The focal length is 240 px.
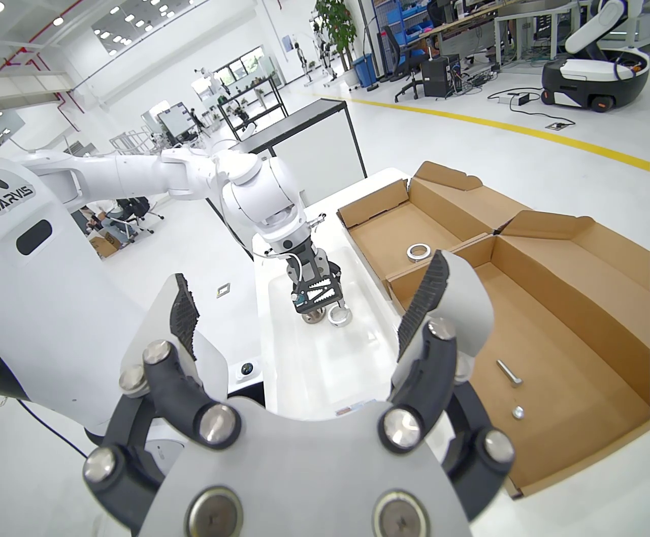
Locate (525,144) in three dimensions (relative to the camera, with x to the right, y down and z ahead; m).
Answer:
(1.638, -0.886, 1.748)

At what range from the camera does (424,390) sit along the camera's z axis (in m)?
0.063

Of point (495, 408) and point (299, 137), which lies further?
point (299, 137)

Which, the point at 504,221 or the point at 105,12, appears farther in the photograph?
the point at 105,12

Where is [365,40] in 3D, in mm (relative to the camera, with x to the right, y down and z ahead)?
(992, -4034, 4303)

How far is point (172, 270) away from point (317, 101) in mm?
2257

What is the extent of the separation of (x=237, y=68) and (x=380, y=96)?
10.593ft

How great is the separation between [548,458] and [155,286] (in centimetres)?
291.9

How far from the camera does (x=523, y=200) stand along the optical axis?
1.404 m

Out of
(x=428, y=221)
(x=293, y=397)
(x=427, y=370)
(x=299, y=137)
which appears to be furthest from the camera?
(x=299, y=137)

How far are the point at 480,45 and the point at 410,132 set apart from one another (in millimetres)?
1940

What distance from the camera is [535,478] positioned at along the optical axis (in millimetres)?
244

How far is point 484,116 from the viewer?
2.278m

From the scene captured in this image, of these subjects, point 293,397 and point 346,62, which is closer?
point 293,397

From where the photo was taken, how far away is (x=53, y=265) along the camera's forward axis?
1.056 ft

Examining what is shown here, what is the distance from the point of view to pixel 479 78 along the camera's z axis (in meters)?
2.924

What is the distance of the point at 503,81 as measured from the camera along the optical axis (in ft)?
8.795

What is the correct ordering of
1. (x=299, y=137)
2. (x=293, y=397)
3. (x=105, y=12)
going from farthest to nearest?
(x=105, y=12)
(x=299, y=137)
(x=293, y=397)

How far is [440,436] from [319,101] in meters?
1.367

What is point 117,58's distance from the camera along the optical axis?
469.4cm

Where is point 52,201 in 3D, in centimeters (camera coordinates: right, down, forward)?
(-38.0, -8.6, 34.1)

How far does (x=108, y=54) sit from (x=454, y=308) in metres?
7.582

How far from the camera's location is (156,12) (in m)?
4.471
